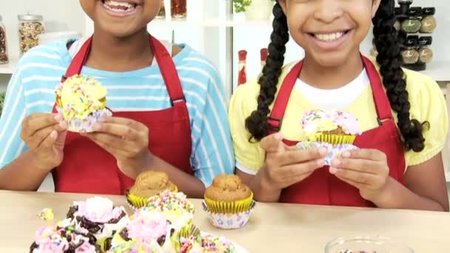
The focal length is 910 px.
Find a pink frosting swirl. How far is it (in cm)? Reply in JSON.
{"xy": [98, 209], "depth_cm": 98.4}
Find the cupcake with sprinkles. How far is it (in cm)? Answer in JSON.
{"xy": [98, 217], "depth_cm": 97.8}
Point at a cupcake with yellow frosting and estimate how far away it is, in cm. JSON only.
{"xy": [81, 102], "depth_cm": 116.0}
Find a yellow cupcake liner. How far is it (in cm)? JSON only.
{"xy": [140, 200], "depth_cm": 110.9}
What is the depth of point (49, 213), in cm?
112.5
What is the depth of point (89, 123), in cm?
115.8
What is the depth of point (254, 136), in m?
1.256
